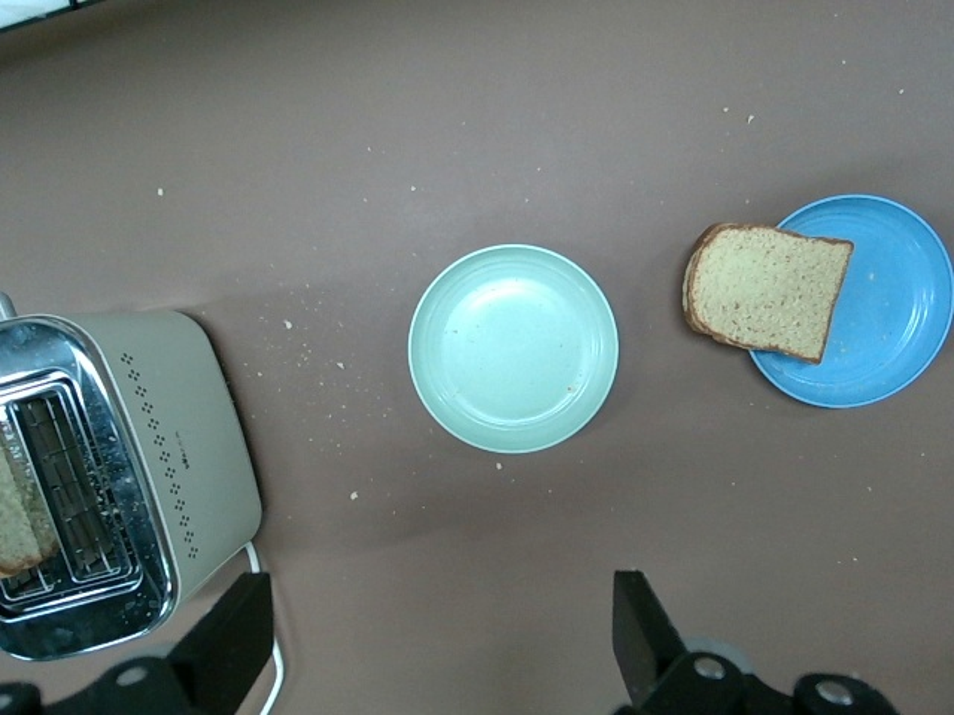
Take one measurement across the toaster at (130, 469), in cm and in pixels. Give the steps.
Actual span ≈ 25.0 cm
Opposite edges: (130, 313), (130, 638)
Span in pixels = 638 - 313 = 325 px
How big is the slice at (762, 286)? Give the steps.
Actual span ≈ 14.2 cm
Opposite edges: (686, 270), (836, 303)
Span in pixels = sqrt((836 - 686)^2 + (303 - 270)^2) = 154 px
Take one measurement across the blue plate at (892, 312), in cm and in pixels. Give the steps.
Actual span ≈ 19.6 cm
Opposite edges: (835, 408), (881, 198)
Span in pixels = sqrt((881 - 835)^2 + (408 - 198)^2) = 215 px
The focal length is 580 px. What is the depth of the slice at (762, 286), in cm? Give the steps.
Distance from the camera = focal length * actual span / span in pixels = 580 * 14.2 / 154 = 53.5 cm
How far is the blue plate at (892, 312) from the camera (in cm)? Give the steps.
Distance from the camera = focal length * actual span / span in pixels = 580 * 19.6 / 215 = 52.9 cm
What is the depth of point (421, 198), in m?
0.555
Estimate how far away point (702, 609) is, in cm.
59.3
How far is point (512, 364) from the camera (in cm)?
56.5
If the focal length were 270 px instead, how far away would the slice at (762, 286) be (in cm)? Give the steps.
Distance from the camera = focal length * actual span / span in pixels = 270 * 14.2 / 154 = 24.9 cm
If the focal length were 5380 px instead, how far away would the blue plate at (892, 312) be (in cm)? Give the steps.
Distance from the camera = focal length * actual span / span in pixels = 5380 * 19.6 / 215 = 490.5 cm
